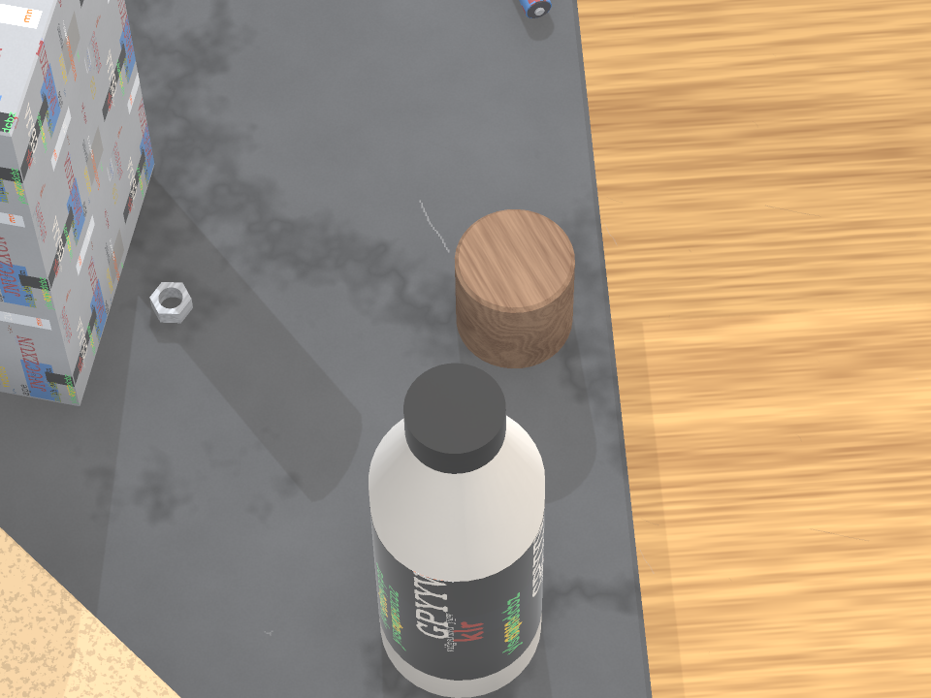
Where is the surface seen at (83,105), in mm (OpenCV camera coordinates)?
(-124, -79, 1012)

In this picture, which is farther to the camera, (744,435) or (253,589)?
(744,435)

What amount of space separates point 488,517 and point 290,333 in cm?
19.1

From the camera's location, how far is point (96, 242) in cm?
106.4

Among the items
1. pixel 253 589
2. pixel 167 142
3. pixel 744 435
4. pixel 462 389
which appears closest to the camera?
pixel 462 389

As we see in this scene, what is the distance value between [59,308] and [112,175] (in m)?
0.06

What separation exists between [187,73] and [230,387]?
134 mm

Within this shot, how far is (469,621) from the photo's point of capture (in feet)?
3.20

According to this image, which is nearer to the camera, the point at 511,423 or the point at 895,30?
the point at 511,423

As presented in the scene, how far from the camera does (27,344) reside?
1050 millimetres

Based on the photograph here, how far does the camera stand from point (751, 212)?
81.15 inches

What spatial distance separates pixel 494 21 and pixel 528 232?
0.410 feet

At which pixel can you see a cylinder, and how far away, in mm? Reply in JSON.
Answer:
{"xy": [514, 288], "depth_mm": 1057}

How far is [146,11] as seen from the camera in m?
1.17

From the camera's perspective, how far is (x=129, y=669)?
1002 mm

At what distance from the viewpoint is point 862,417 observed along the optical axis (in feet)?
6.52

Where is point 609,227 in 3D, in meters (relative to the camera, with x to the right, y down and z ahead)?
(0.095, -0.081, 2.057)

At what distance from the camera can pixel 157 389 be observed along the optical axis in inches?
42.80
